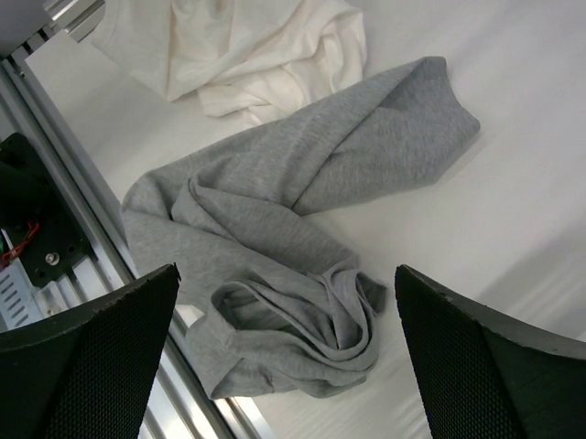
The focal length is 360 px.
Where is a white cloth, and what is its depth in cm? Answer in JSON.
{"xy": [263, 58], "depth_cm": 35.7}
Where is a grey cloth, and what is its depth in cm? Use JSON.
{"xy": [286, 297], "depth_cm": 27.7}
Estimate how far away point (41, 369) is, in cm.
6.8
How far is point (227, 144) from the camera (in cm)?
36.6
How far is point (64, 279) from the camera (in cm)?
37.4
